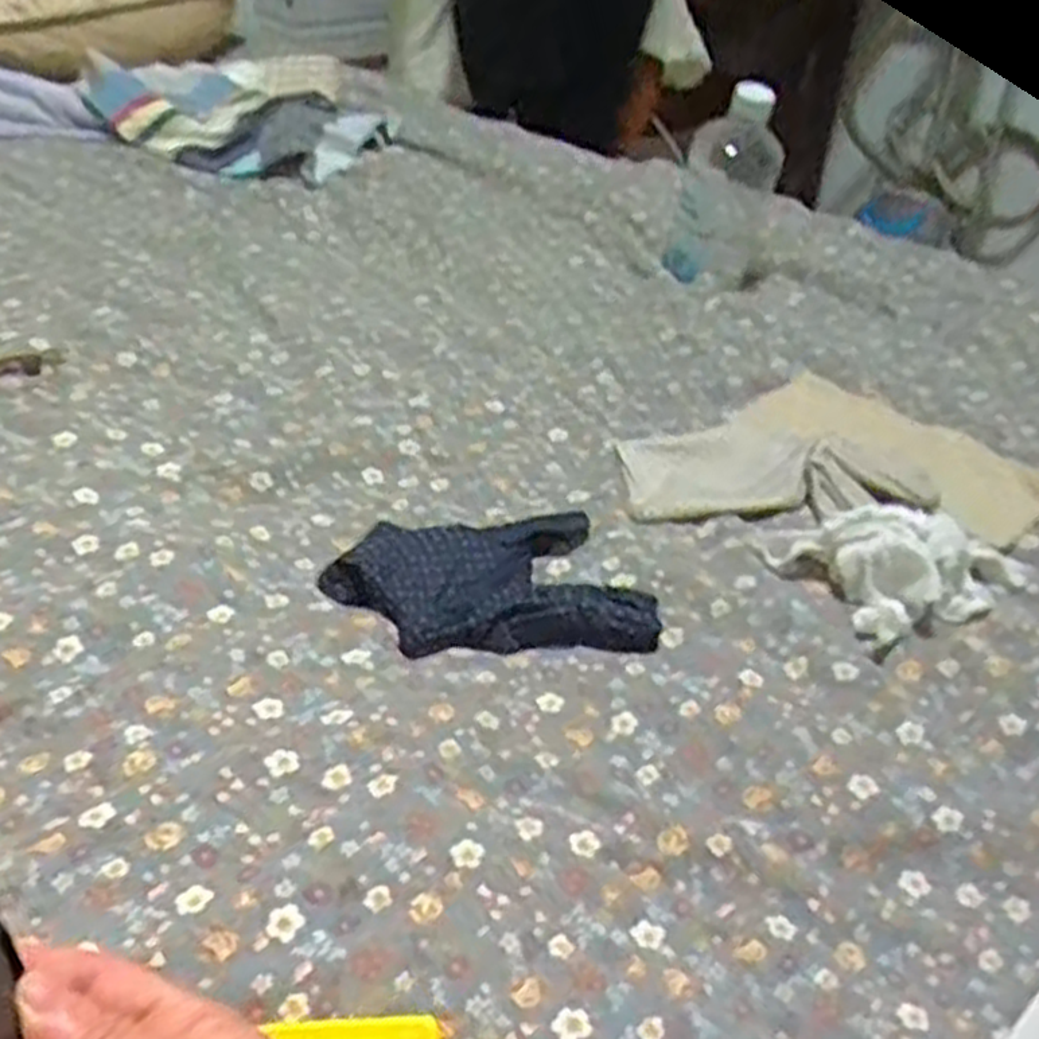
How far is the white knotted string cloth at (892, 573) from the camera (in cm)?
56.1
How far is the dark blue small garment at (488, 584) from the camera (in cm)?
54.7
